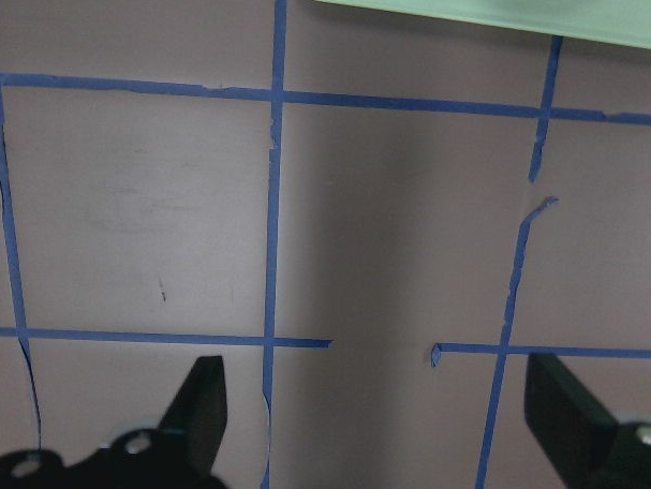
Prompt: Could you check which is nearer to the camera, the surface at (62, 248) or the surface at (313, 480)?
A. the surface at (313, 480)
B. the surface at (62, 248)
Response: B

Prompt: Give the depth of the surface at (204, 166) relative to the camera.
A. 6.0 in
B. 10.3 in
C. 17.9 in
D. 31.1 in
Response: C

Prompt: The surface at (313, 480) is how far from the surface at (28, 120)?
A. 29.2 in
B. 18.0 in
Response: B

Prompt: Report the depth value at the surface at (203, 76).
A. 17.0 in
B. 26.2 in
Response: A

Prompt: What's the range from the camera to the surface at (191, 156)?
A. 17.8 in
B. 2.0 in
C. 8.5 in
D. 4.1 in
Response: A

Prompt: Does the surface at (28, 120) fall at a range of less than 10 in from the camera?
A. No
B. Yes
Response: A

Prompt: What's the range from the camera to the surface at (268, 345)?
A. 65.2 in
B. 117.6 in
C. 20.0 in
D. 36.1 in
Response: C

Prompt: How far would I have to move to get from the surface at (268, 345) to the surface at (191, 156) in a straight line?
A. 7.9 in
B. 4.4 in
Response: A

